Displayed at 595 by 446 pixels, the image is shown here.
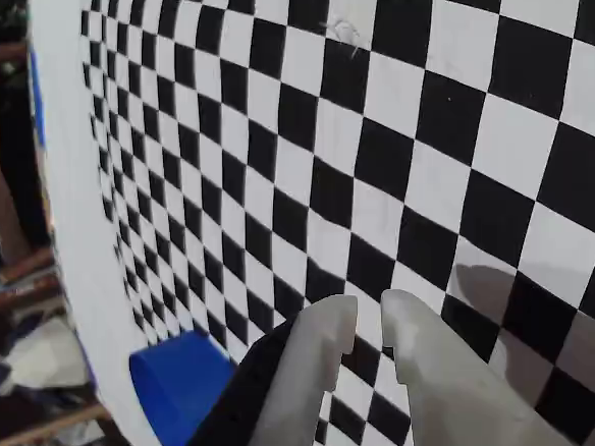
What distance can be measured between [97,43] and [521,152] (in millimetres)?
300

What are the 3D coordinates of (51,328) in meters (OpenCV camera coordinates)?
(-0.641, 0.273, 1.278)

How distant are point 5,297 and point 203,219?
1.130 m

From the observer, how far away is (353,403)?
0.215 meters

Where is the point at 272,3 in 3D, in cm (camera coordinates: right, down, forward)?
(-1.0, -7.5, 18.0)

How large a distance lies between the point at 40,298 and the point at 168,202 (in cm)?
130.1

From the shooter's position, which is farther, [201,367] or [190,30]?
[201,367]

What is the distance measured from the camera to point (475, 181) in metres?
0.137

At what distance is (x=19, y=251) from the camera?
74.6cm

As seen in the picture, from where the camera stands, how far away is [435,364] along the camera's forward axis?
0.089 meters

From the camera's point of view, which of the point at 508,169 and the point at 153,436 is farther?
the point at 153,436

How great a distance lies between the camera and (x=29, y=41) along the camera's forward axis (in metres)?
0.514

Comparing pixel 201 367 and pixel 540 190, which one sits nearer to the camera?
pixel 540 190

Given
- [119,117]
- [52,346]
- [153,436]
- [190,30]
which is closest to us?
[190,30]

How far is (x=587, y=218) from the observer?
0.373ft

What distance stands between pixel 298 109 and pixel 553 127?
9.3cm

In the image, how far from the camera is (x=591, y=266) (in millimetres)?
116

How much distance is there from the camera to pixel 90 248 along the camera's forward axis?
1.592ft

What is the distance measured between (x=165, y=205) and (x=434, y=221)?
0.615 ft

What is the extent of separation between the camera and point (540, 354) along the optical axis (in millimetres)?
135

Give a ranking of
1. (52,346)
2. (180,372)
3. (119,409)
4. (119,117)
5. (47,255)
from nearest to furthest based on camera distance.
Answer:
(180,372) → (119,117) → (119,409) → (47,255) → (52,346)

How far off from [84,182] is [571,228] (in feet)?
1.341

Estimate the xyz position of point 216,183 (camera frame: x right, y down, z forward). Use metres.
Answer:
(-0.036, -0.017, 0.247)
